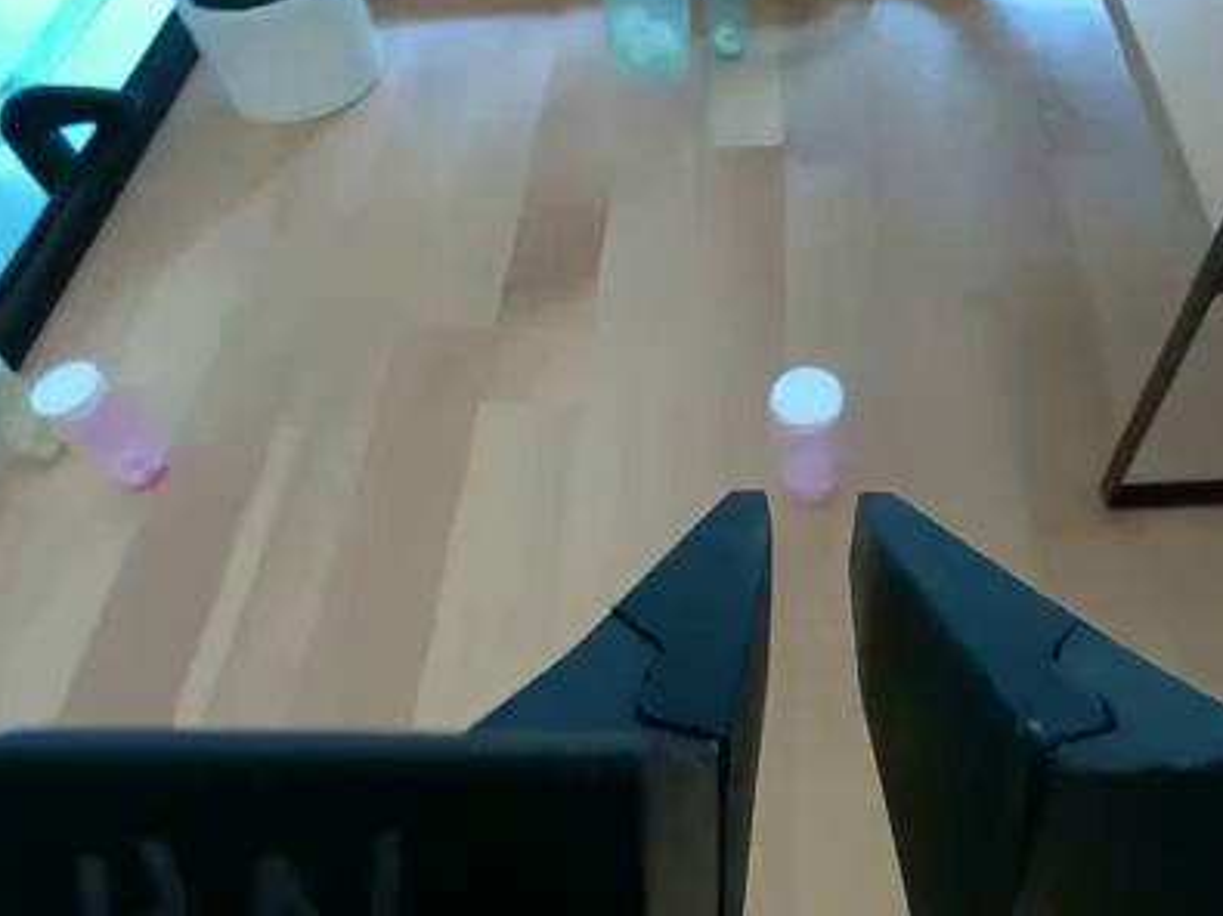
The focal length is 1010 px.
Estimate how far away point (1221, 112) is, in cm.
32.5
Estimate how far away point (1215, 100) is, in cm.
32.9
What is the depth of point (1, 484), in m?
0.452
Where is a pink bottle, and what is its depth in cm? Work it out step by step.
Location: (91, 410)
Opposite edges: (48, 375), (166, 475)
Span in the image = sqrt((166 - 48)^2 + (475 - 375)^2) = 155 px
Physical span: about 6.6 cm
Distance from the camera = focal length * physical span / span in the image = 1010 * 6.6 / 155 = 43.0 cm
